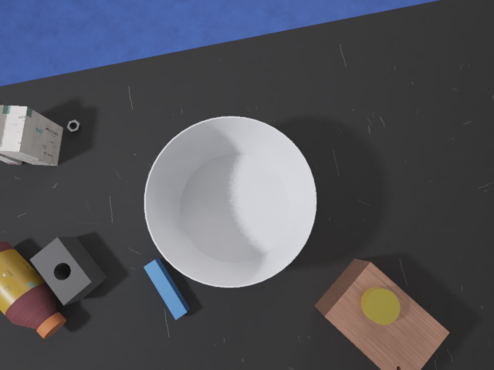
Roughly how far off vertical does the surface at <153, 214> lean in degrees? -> 3 deg
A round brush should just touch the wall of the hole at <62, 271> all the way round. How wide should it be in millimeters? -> 21 millimetres
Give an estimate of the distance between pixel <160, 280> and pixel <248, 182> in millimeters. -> 176 millimetres
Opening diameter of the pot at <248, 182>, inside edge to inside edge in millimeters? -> 186 millimetres
